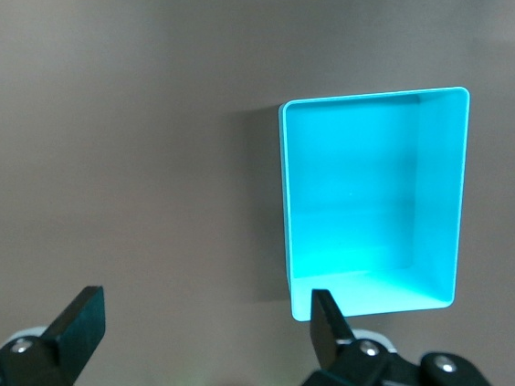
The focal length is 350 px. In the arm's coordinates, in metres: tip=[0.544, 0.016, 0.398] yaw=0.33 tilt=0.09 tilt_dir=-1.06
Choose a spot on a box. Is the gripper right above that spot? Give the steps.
Box: at (373, 162)
Spot straight below the gripper: (220, 159)
Gap right in the picture ≈ 0.229 m
Gap up in the picture ≈ -0.011 m
Picture right, in the arm's axes = (cos(yaw), sin(yaw)) = (cos(0.33), sin(0.33)) = (0.946, 0.324)
Picture up, in the arm's axes = (-sin(yaw), cos(yaw)) = (-0.324, 0.946)
Move = gap right × picture right + gap up × picture up = 0.229 × (0.946, 0.324) + (-0.011) × (-0.324, 0.946) = (0.220, 0.064) m
Goal = tip + move = (0.544, 0.016) + (0.220, 0.064) = (0.764, 0.080) m
Distance to move = √(0.220² + 0.064²) = 0.229 m
Lined up (within 0.02 m)? 0.229 ≥ 0.02, so no
